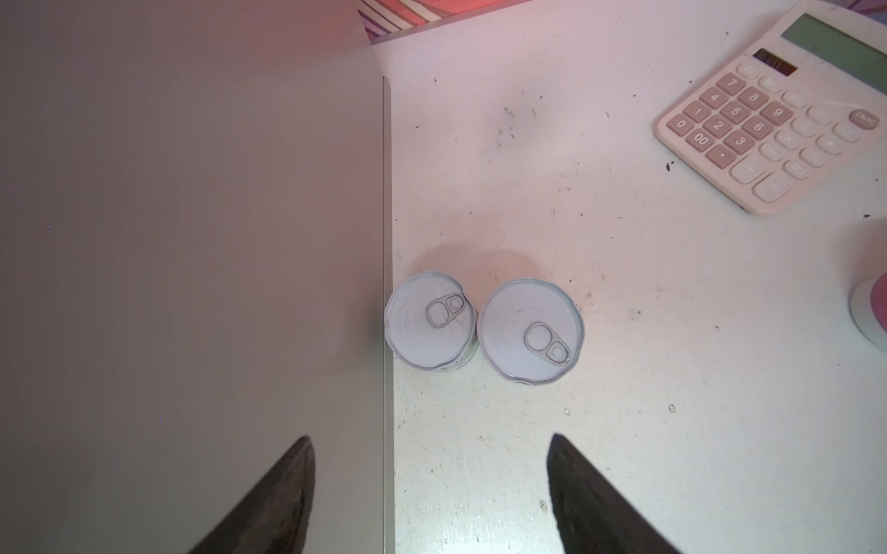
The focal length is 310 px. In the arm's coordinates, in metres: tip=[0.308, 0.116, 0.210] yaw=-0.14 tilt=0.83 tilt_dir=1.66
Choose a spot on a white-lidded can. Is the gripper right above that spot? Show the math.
White-lidded can: pixel (429, 310)
Going straight down, the gripper lands at: (477, 411)
Offset right in the picture ≈ -0.028 m
Offset up in the picture ≈ 0.074 m
Picture right, in the arm's axes = (cos(yaw), sin(yaw)) = (cos(-0.14), sin(-0.14)) = (0.990, -0.140)
Picture up, in the arm's axes = (-sin(yaw), cos(yaw)) = (0.140, 0.990)
Move = offset right × picture right + offset up × picture up = -0.028 × (0.990, -0.140) + 0.074 × (0.140, 0.990) = (-0.017, 0.077) m
Target = tip + move = (0.308, 0.116) + (-0.017, 0.077) = (0.291, 0.193) m
Length of the move = √((-0.017)² + 0.077²) = 0.079 m
Lined up (within 0.02 m)? 0.079 ≥ 0.02, so no
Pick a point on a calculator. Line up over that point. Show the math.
Calculator: pixel (783, 116)
Going straight down, the gripper lands at: (477, 411)
Offset right in the picture ≈ 0.273 m
Offset up in the picture ≈ 0.219 m
Picture right, in the arm's axes = (cos(yaw), sin(yaw)) = (cos(-0.14), sin(-0.14)) = (0.990, -0.140)
Picture up, in the arm's axes = (-sin(yaw), cos(yaw)) = (0.140, 0.990)
Move = offset right × picture right + offset up × picture up = 0.273 × (0.990, -0.140) + 0.219 × (0.140, 0.990) = (0.301, 0.179) m
Target = tip + move = (0.308, 0.116) + (0.301, 0.179) = (0.609, 0.295) m
Length of the move = √(0.301² + 0.179²) = 0.350 m
Lined up to begin with (within 0.02 m)? 0.350 ≥ 0.02, so no
